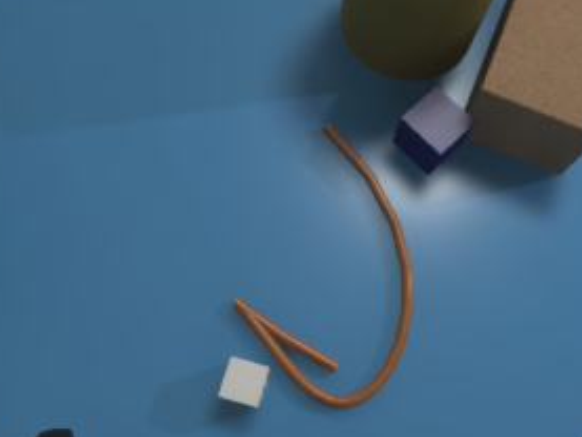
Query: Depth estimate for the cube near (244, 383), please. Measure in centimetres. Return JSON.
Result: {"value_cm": 29.1}
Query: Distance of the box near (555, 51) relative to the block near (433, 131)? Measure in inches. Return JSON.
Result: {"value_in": 3.1}
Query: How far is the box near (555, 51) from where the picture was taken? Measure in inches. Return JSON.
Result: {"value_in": 12.5}
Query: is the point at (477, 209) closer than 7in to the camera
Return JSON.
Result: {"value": false}
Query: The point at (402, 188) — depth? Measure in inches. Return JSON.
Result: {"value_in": 13.6}
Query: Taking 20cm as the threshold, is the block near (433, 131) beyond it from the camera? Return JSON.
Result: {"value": true}
